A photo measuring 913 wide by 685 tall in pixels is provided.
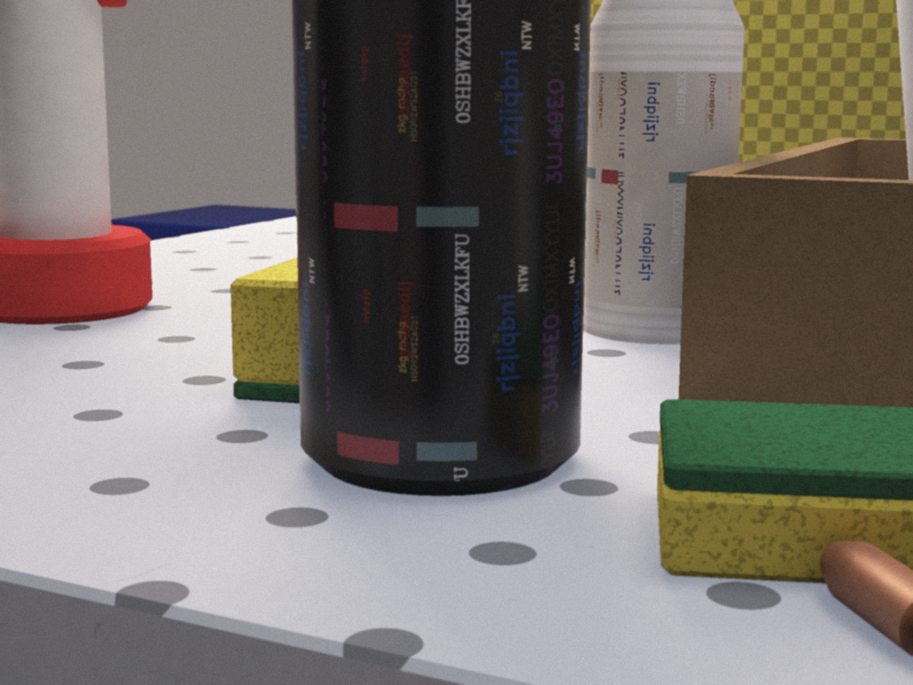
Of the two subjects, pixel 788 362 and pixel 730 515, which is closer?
pixel 730 515

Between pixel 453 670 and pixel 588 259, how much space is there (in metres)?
0.330

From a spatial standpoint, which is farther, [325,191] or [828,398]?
[828,398]

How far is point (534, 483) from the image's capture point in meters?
0.354

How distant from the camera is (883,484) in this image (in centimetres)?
27.7

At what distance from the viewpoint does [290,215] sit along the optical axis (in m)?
2.355

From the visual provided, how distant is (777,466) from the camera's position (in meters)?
0.282

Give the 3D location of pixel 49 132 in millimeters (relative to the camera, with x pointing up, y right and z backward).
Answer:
(90, -175, -573)

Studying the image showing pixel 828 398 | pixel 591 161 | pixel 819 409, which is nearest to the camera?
pixel 819 409

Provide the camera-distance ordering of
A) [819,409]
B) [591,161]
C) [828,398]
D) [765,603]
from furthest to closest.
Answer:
[591,161]
[828,398]
[819,409]
[765,603]

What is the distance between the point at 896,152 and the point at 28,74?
42.0cm

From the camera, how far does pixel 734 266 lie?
16.88 inches

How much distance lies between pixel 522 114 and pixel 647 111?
0.686ft

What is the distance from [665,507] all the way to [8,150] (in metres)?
0.394

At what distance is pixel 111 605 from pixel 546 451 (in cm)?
12.1

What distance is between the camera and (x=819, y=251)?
41.7 centimetres

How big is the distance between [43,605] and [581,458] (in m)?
0.156

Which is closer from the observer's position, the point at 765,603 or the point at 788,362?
the point at 765,603

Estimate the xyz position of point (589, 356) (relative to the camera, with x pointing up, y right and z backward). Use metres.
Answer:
(-0.005, 0.052, -0.515)

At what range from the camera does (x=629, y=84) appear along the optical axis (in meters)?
0.522

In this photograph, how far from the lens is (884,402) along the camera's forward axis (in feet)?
1.367

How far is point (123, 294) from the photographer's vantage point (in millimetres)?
587

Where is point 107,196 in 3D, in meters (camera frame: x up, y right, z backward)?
(0.066, -0.158, -0.602)
